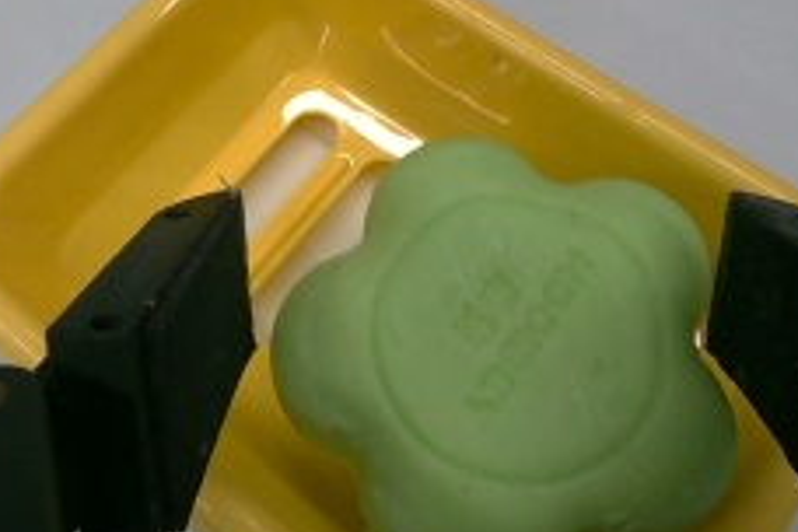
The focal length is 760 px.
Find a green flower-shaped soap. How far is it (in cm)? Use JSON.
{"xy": [509, 383], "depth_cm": 9.6}
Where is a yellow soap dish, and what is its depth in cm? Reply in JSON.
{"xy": [110, 173], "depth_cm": 13.6}
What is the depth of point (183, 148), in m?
0.145
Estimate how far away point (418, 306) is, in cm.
10.0
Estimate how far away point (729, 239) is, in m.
0.091
